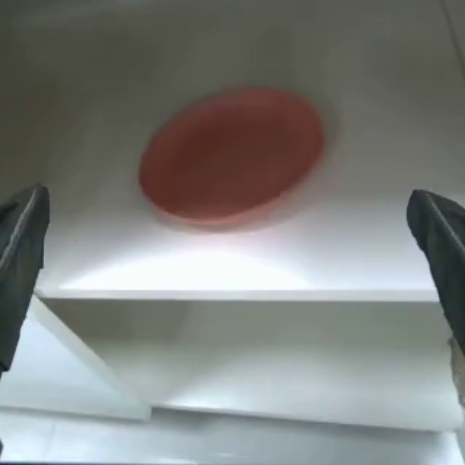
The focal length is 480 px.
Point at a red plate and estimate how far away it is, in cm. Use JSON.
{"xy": [232, 155], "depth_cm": 43.6}
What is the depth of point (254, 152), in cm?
43.0
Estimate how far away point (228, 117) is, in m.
0.459
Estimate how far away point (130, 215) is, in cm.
44.4
